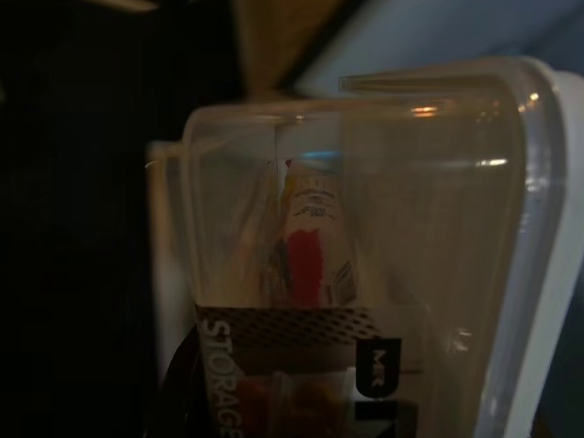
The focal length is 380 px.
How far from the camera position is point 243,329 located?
0.195 ft

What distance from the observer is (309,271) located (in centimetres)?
6.3

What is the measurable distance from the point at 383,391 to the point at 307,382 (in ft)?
0.039

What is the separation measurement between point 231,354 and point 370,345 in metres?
0.022

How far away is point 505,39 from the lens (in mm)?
270

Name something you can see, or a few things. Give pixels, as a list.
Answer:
- clear box (368, 275)

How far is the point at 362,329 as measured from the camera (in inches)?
2.27

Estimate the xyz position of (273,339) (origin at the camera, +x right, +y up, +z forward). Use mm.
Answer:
(-3, -19, 59)

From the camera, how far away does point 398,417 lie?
0.061 meters

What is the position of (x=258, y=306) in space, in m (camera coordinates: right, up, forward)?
(-0.005, -0.014, 0.061)

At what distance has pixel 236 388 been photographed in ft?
0.202

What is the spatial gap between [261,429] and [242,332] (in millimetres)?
17

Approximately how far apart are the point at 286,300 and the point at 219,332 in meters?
0.012

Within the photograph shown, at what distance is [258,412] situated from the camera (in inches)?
2.43

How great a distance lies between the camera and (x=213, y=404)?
64mm
